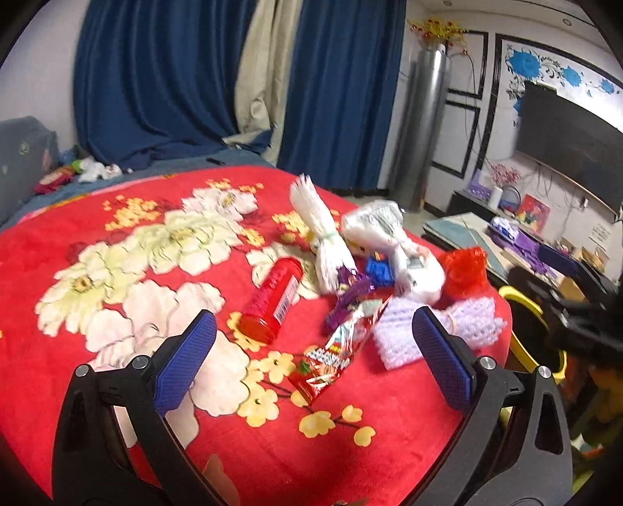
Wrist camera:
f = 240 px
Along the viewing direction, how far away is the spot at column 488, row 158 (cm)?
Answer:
177 cm from the camera.
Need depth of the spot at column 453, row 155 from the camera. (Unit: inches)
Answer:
Roughly 82 in from the viewpoint.
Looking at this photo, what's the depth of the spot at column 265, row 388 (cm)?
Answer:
Somewhere near 15 cm.
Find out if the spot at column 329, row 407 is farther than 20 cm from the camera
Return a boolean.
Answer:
False
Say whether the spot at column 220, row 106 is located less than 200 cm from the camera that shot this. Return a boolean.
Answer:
True
